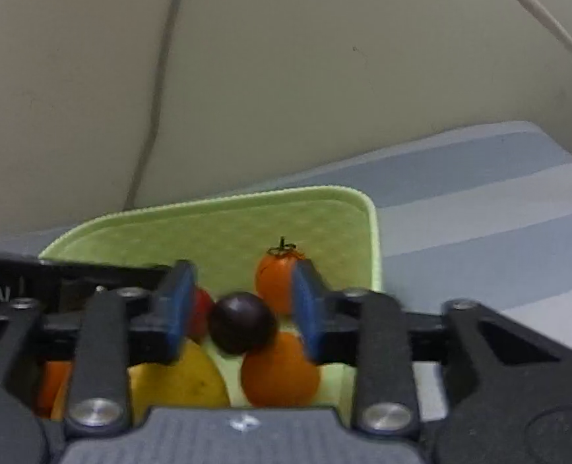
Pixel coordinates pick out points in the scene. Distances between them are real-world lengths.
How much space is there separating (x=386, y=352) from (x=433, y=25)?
12.53 inches

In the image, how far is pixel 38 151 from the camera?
38.4 centimetres

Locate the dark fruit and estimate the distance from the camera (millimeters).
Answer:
[243,323], 137 millimeters

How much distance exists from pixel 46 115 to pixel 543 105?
0.418 m

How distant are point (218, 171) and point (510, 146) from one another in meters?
0.228

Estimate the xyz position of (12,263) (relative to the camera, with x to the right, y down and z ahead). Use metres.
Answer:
(-0.066, 0.010, 0.107)

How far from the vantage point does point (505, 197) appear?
0.271 metres

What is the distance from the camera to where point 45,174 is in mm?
395

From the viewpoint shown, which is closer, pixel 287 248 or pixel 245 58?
pixel 287 248

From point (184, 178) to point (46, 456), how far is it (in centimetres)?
35.9

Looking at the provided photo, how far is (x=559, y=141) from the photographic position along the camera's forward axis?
378 mm

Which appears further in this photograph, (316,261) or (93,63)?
(93,63)

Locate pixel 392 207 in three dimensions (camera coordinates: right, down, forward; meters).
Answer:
(0.066, -0.014, 0.300)

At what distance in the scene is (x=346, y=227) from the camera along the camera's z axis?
0.218 meters

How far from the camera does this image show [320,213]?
0.741 ft

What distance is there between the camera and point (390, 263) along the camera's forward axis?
0.821 feet

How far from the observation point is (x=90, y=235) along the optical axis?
25.5cm

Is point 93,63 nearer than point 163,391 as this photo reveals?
No
